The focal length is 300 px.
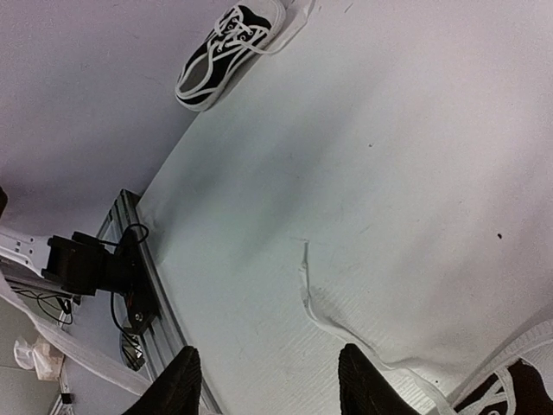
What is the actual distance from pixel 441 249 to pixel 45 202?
2.141 ft

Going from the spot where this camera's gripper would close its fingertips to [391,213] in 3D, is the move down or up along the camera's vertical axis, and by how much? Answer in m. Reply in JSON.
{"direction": "up", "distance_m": 0.047}

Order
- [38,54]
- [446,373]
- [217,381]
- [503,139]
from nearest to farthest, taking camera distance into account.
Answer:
[446,373] < [503,139] < [217,381] < [38,54]

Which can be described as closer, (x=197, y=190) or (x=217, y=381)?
(x=217, y=381)

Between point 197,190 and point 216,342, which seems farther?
point 197,190

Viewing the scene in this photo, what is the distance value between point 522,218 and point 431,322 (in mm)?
112

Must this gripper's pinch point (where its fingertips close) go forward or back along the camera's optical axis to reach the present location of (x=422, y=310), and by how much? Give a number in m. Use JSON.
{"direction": "forward", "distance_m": 0.115}

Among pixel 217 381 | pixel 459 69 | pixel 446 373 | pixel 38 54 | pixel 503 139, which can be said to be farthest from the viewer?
pixel 38 54

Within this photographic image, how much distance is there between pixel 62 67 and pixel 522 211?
0.62 meters

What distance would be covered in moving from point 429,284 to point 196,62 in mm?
443

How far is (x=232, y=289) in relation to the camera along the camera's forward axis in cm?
34.0

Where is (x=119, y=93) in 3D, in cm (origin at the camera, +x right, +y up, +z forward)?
(-26.5, 20.1, 45.3)

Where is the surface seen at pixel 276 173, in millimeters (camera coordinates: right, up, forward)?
(7, 42, 357)

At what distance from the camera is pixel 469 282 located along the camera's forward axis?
192 millimetres

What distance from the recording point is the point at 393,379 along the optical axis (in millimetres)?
202

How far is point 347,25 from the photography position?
369mm

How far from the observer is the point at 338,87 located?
34.1 centimetres

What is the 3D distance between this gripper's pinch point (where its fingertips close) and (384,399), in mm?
43

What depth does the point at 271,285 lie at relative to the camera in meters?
0.31

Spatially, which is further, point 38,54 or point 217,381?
point 38,54

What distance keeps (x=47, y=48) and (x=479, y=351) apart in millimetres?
659

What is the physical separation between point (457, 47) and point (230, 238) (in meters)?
0.36

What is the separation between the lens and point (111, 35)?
38.8 cm

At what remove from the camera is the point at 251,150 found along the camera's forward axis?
0.40 m

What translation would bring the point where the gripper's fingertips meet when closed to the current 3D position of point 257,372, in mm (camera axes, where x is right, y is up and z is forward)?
(-15, -121, 187)

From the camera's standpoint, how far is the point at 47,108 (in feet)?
1.30

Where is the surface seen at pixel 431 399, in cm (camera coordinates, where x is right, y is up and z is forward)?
(12.7, -15.0, 17.7)
